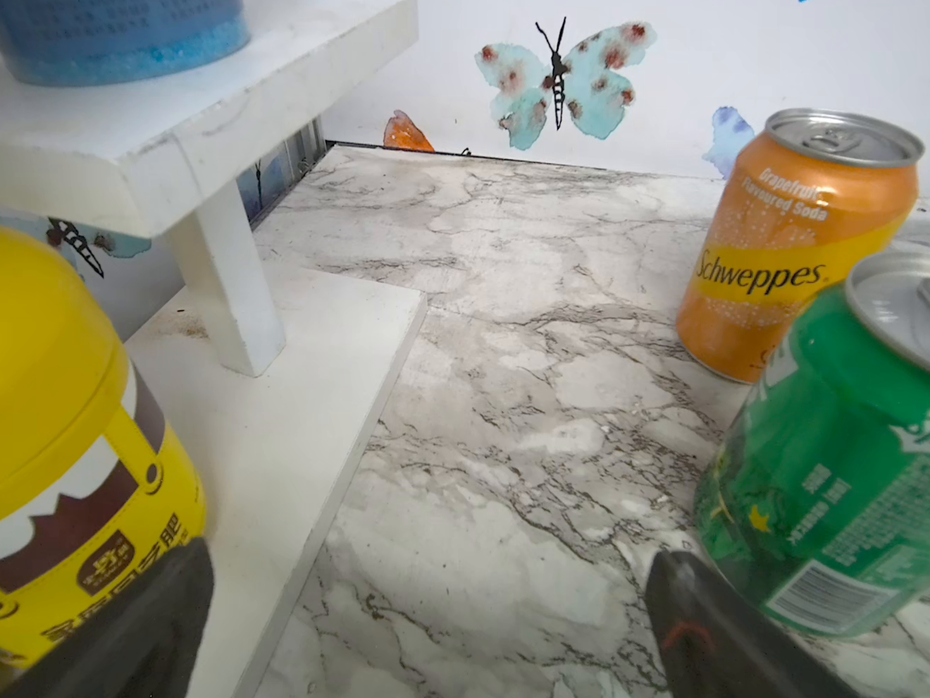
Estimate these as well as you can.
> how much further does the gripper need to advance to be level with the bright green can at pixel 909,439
2.2 centimeters.
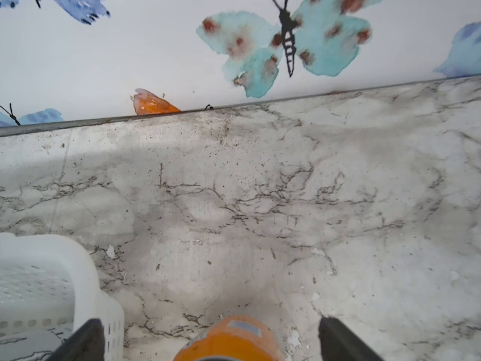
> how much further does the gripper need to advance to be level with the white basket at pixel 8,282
7.2 centimeters.
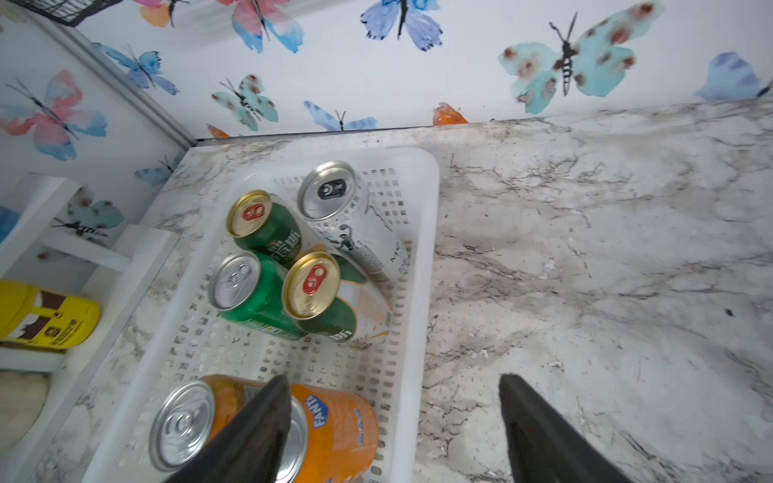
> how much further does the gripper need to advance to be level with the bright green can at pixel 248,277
14.2 centimeters.
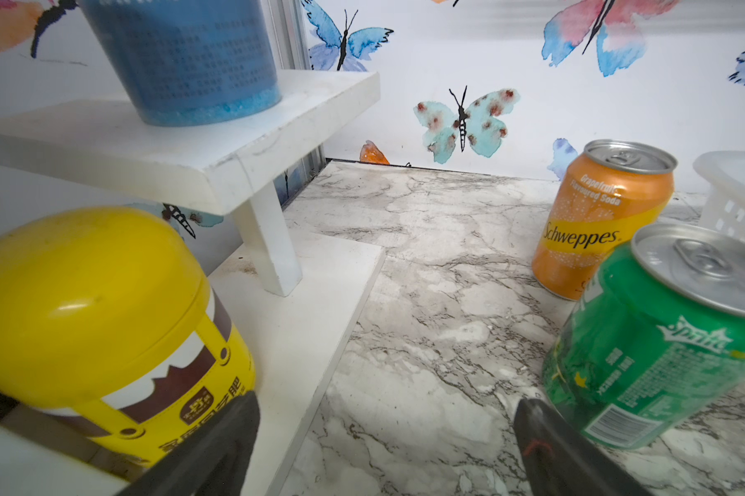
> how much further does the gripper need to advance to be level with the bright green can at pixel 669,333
2.2 centimeters.
